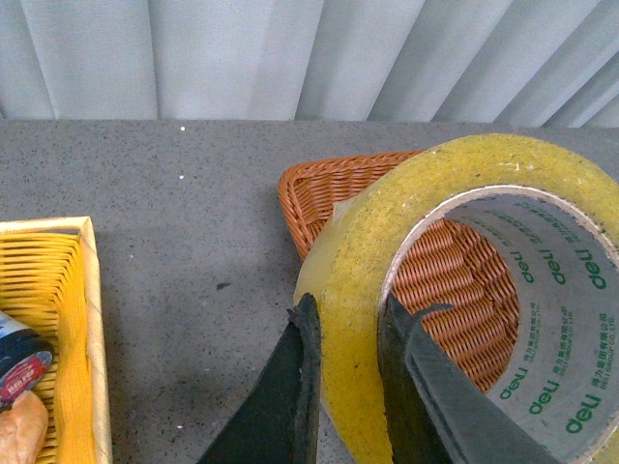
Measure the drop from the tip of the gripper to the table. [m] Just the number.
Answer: 0.234
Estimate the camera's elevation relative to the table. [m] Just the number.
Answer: 0.323
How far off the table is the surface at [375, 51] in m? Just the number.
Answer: 0.100
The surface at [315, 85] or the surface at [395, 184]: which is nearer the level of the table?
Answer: surface at [315, 85]
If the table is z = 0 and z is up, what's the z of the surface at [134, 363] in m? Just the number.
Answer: 0.000
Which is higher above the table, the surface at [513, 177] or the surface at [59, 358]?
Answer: surface at [513, 177]
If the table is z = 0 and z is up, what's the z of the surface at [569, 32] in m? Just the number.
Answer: 0.158
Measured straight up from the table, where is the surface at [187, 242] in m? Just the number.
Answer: 0.000
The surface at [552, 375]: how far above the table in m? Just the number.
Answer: 0.219
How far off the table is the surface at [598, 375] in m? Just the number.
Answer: 0.232
